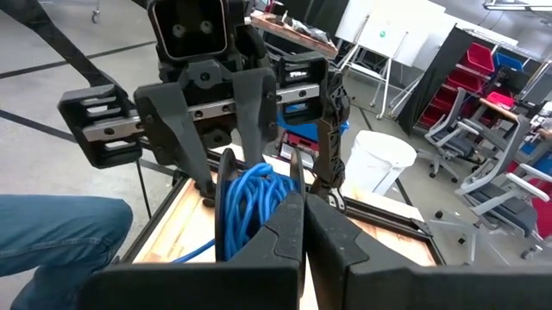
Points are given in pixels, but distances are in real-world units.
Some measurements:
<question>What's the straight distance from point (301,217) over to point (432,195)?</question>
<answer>Just about 3.34 m.</answer>
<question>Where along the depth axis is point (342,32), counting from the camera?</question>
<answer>The camera is 4.41 m from point (342,32).</answer>
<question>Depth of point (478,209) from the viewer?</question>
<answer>The camera is 1.97 m from point (478,209).</answer>
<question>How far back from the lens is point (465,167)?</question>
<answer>I'd say 3.91 m.</answer>
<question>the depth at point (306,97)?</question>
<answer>That's 0.22 m.</answer>
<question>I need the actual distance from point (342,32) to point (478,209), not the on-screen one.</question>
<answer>It's about 3.41 m.</answer>
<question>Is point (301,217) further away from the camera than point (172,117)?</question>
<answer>no</answer>
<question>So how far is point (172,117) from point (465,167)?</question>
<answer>Straight line: 4.64 m.</answer>
